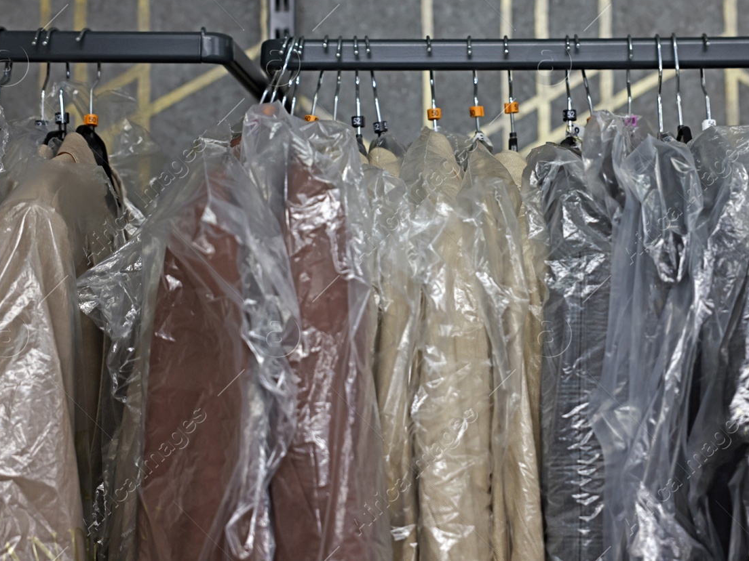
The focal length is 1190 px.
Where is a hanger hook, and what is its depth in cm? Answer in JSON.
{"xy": [678, 80], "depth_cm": 127.5}
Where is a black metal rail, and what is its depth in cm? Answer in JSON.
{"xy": [614, 53], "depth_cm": 123.1}
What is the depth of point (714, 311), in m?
1.065
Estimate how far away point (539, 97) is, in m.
1.689
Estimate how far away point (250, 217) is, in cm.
104.4
